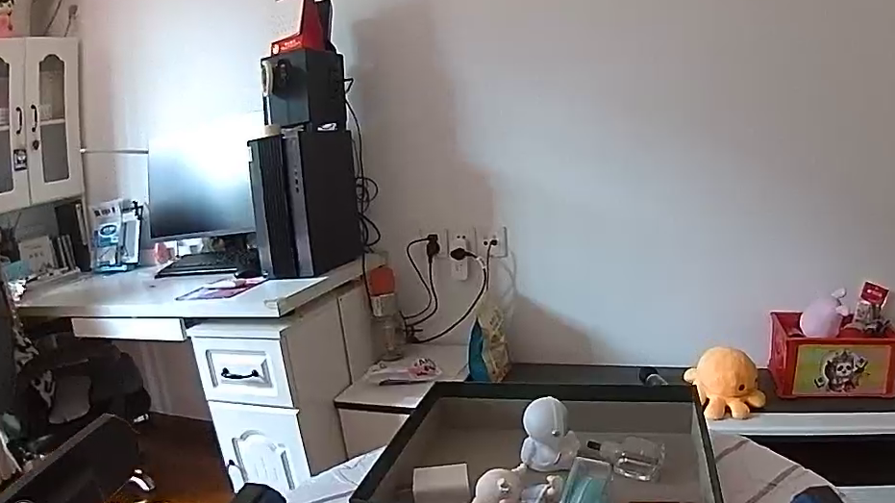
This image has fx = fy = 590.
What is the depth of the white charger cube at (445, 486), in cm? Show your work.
Actual size ≈ 5.0 cm
Edges: (411, 489), (469, 484)
Apparent size = sqrt((469 - 411)^2 + (489 - 484)^2) = 58 px
Distance = focal length * actual size / apparent size = 590 * 5.0 / 58 = 50.9 cm
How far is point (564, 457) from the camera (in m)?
0.536
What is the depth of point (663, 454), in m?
0.537
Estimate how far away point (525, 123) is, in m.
1.518
